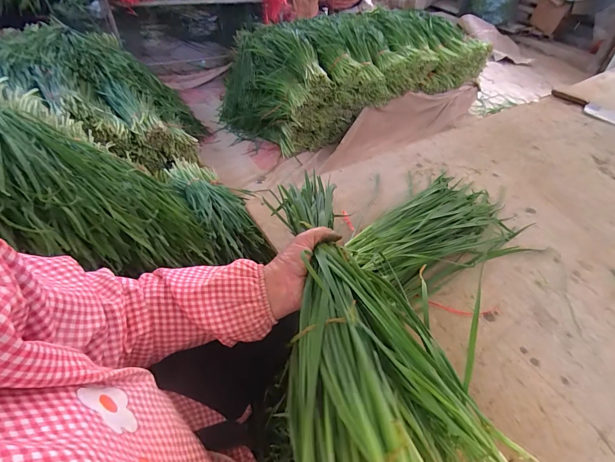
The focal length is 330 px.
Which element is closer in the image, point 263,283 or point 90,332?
point 90,332

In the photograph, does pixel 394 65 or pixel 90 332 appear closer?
pixel 90 332

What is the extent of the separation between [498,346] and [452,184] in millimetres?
355

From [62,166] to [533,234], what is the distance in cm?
91.8

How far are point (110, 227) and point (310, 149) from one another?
957 mm

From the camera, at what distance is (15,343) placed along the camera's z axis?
0.17 meters

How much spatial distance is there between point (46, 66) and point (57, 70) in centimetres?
6.4

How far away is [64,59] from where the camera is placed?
110.7 cm

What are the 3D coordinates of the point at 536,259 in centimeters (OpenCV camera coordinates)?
(43.9, 5.4, 60.0)

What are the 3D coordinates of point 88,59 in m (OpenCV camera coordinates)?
(-0.720, -0.568, 1.130)

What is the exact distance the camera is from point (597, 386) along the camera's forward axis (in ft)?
1.44

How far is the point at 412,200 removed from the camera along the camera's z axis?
64.8cm

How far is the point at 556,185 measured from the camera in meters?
0.75

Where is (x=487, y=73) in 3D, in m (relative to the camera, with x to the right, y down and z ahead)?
(1.210, -1.055, 2.111)

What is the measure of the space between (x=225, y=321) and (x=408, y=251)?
12.70 inches

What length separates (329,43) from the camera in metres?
1.28

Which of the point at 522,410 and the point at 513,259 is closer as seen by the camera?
the point at 522,410

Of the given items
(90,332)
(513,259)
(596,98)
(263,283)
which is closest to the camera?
(90,332)

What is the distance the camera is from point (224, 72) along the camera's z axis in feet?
5.48

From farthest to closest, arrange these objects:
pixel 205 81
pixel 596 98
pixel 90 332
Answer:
pixel 205 81 → pixel 596 98 → pixel 90 332

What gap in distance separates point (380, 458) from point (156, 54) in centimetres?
227.1

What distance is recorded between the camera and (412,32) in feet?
4.60

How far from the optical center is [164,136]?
3.615ft
